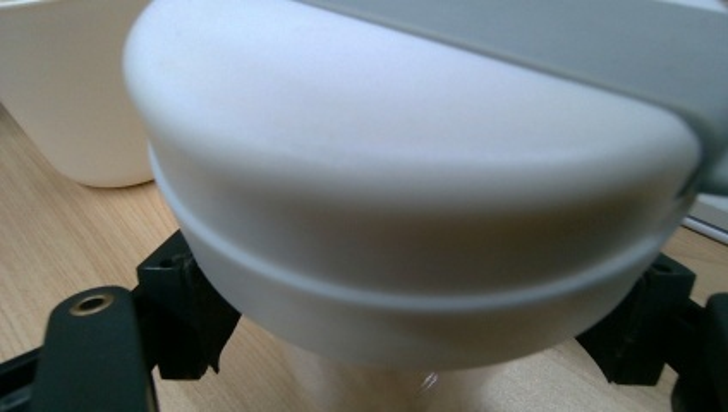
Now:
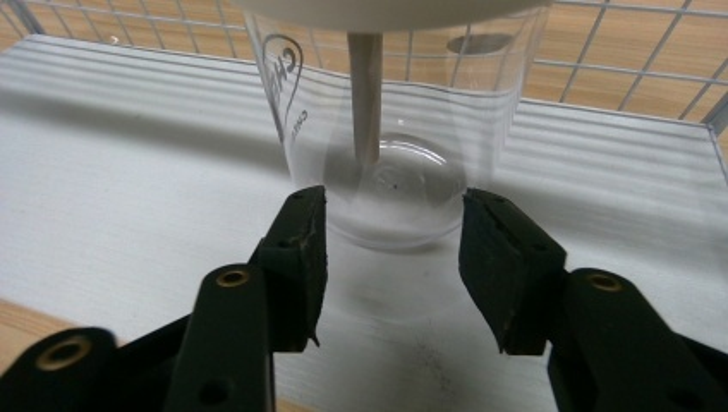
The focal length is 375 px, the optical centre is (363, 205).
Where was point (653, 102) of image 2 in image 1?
out of view
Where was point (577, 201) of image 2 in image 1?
out of view
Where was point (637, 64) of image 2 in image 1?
out of view
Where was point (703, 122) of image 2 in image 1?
out of view
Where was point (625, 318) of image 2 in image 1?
on the gripper
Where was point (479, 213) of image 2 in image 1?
on the gripper
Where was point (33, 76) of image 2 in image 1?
out of view
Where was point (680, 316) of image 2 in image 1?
out of view
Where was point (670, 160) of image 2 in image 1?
out of view
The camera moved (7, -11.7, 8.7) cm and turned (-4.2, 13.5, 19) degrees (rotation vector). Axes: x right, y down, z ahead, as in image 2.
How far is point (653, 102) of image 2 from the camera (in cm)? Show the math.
Match in image 1: out of view, so can't triangulate
Estimated depth ≈ 19.4 cm
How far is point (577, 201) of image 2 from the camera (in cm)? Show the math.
Match in image 1: out of view, so can't triangulate
Estimated depth ≈ 14.1 cm
